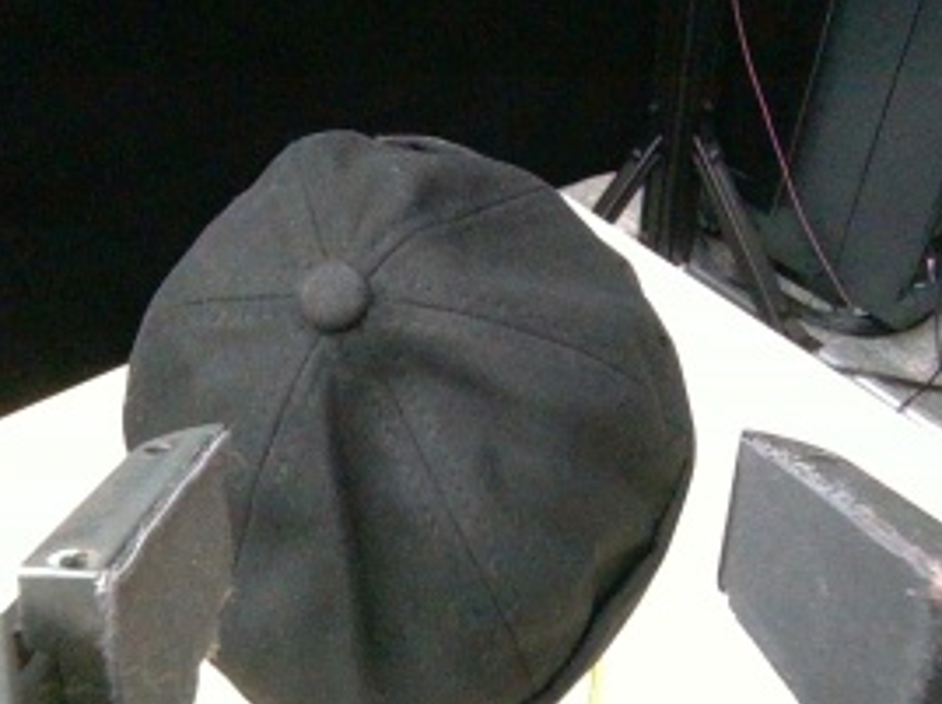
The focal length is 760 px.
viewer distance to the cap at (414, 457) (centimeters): 17.7
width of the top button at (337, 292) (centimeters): 1.6
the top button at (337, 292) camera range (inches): 6.7
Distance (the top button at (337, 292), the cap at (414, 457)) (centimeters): 4.1
